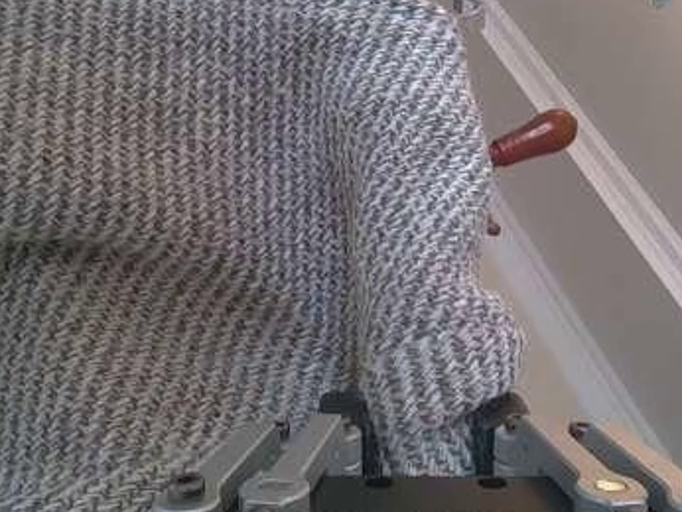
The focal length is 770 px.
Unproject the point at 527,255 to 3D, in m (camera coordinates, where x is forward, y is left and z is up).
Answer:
(4.131, -1.007, 0.006)

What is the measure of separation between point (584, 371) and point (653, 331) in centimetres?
68.2

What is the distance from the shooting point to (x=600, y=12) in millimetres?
2835

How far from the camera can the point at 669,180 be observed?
2.836 meters

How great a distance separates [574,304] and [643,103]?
1.325 meters

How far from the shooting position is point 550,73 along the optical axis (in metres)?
3.393

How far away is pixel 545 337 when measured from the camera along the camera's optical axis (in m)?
3.897

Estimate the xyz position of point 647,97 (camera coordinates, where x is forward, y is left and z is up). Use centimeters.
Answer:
(275.3, -112.1, 58.1)

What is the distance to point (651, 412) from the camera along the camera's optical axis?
11.384 feet

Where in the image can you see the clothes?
(75, 247)

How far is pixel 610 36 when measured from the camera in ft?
9.258

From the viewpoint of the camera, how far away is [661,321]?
9.990ft

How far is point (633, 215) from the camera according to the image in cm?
303.4
